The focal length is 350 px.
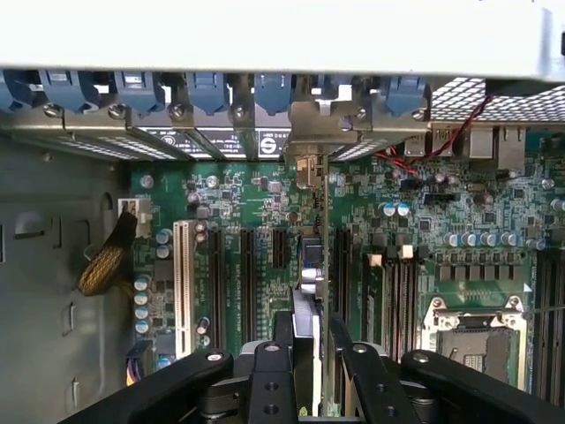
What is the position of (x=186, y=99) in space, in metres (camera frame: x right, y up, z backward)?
(-0.031, 0.038, -0.114)

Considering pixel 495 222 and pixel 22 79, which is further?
pixel 495 222

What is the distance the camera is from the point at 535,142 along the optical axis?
9.05 inches

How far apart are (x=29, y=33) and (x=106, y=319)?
17.1 centimetres

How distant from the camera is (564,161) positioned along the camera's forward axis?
23.8cm

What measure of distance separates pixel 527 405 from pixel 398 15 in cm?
9.2

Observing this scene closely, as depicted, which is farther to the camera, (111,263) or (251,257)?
(251,257)

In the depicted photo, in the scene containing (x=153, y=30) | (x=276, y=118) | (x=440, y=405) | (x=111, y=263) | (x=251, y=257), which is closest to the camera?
(x=153, y=30)

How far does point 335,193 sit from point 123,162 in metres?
0.138

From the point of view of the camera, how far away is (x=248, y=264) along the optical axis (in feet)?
0.711

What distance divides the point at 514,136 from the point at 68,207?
24.7 cm

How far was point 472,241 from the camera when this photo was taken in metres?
0.228

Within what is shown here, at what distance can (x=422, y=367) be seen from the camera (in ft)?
0.320

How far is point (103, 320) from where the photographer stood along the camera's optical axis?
200 millimetres

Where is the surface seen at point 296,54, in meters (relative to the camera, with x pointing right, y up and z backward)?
(0.003, 0.035, -0.075)

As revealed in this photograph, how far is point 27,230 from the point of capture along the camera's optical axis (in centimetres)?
13.7

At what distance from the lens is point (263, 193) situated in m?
0.228

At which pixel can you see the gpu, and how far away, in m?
(307, 309), 0.143 m
